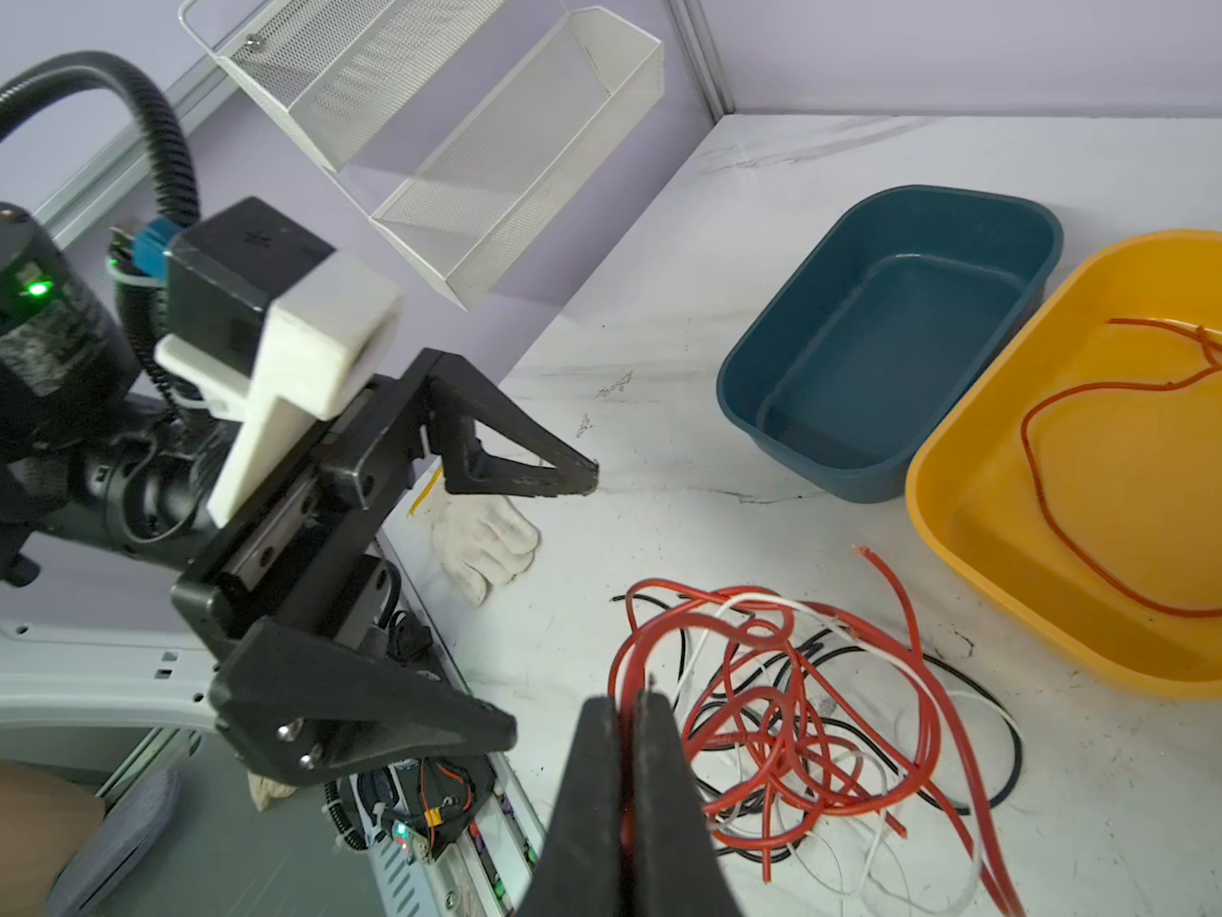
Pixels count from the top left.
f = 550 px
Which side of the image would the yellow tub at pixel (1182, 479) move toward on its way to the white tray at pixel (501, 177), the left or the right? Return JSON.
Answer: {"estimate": "left"}
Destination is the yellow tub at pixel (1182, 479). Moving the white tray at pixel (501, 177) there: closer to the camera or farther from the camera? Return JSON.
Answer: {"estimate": "closer"}
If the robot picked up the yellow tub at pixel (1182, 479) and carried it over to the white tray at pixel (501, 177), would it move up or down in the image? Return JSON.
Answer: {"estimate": "up"}
